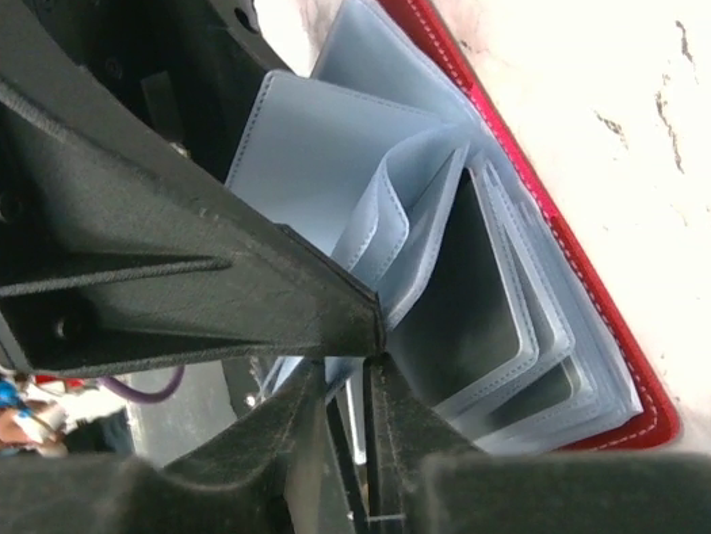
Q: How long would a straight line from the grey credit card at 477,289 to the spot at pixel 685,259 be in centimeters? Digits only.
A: 4.7
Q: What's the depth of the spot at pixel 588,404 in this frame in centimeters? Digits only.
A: 11.7
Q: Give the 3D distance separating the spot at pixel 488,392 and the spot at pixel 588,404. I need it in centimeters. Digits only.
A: 2.5
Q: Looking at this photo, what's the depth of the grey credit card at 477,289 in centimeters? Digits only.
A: 13.5
